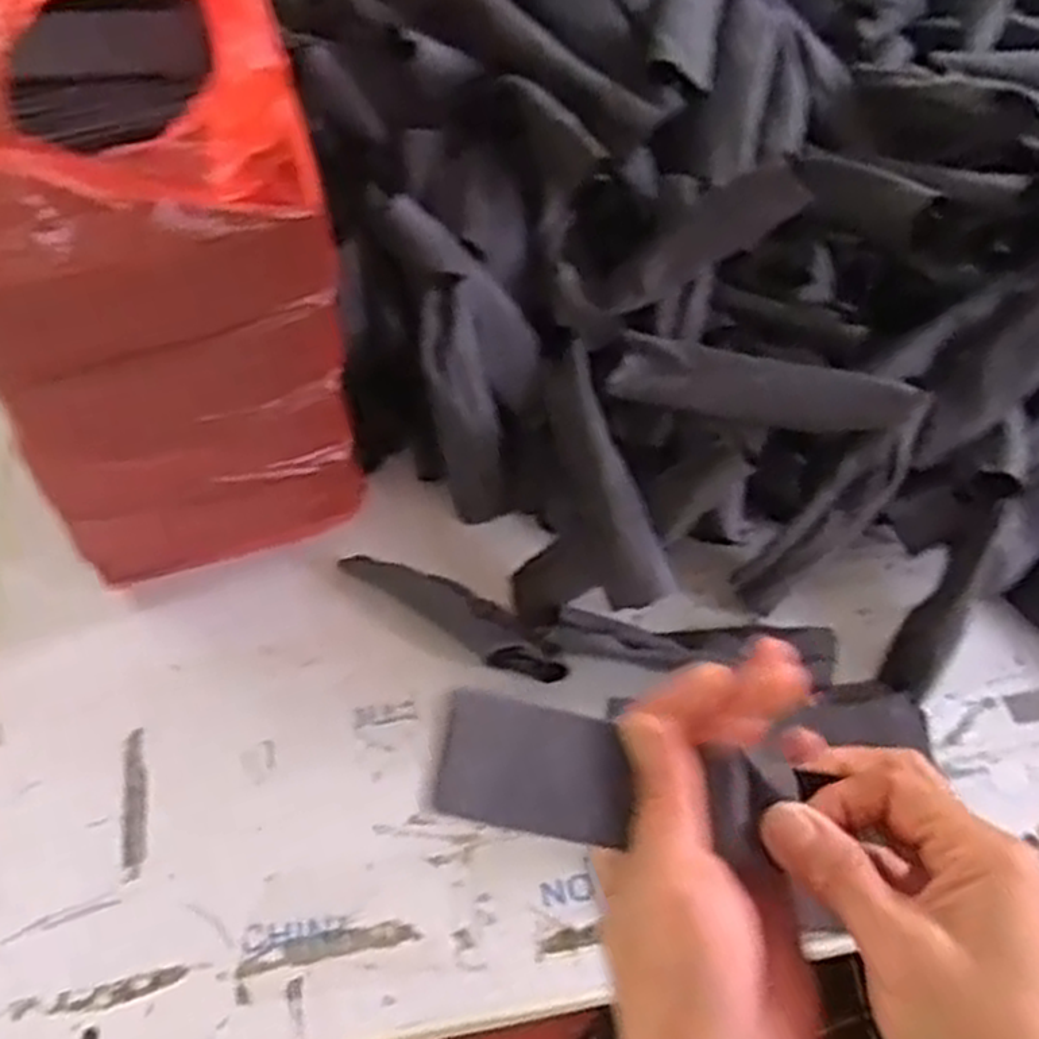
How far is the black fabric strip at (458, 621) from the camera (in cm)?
59.1
